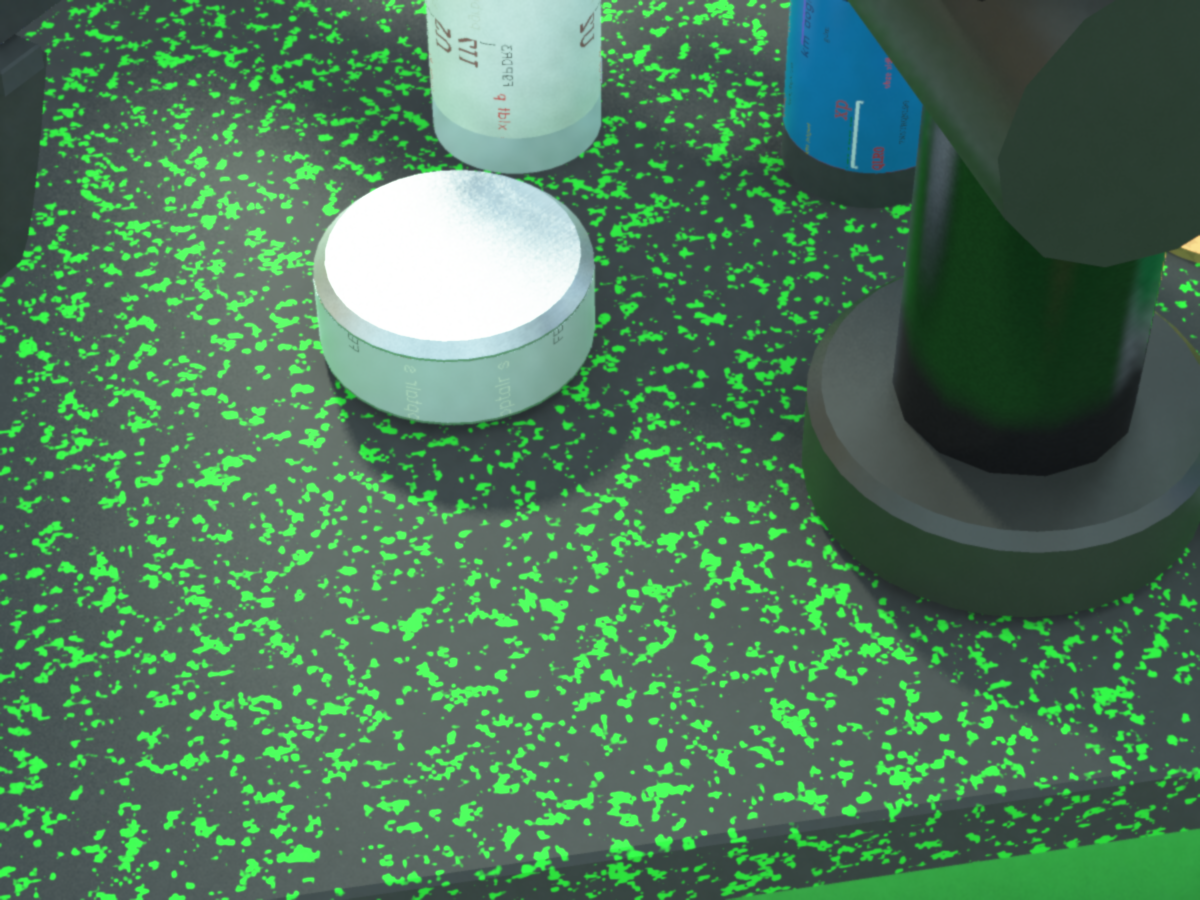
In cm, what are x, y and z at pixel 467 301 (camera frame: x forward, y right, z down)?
(76.5, -3.9, -4.4)

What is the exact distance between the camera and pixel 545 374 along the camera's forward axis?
2.535 ft

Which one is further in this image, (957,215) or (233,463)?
(233,463)

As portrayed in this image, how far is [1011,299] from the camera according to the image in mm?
670

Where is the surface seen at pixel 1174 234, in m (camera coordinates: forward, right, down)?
(0.640, 0.142, -0.053)

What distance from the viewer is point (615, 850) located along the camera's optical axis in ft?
2.20

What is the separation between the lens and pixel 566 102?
84.6 centimetres

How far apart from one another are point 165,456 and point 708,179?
20.8cm

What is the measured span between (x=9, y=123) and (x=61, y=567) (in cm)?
26.3

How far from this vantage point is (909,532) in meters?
0.71

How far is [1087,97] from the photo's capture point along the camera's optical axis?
1.954 ft

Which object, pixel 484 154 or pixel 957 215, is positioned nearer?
pixel 957 215

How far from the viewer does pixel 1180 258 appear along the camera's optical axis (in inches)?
32.67

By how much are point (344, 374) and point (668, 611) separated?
5.08 inches

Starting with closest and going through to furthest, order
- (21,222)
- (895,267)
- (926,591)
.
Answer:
(21,222) → (926,591) → (895,267)

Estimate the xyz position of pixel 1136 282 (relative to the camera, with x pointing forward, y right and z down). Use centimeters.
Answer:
(67.4, 14.0, -4.4)

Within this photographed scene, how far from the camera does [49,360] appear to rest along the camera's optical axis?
2.621ft

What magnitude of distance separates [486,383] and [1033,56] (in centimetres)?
23.1

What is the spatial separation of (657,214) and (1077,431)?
19.3cm

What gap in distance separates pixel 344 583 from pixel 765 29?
29.0cm

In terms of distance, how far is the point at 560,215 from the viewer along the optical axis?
79.2 centimetres

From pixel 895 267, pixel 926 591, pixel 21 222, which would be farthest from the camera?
pixel 895 267

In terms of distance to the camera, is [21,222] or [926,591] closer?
[21,222]
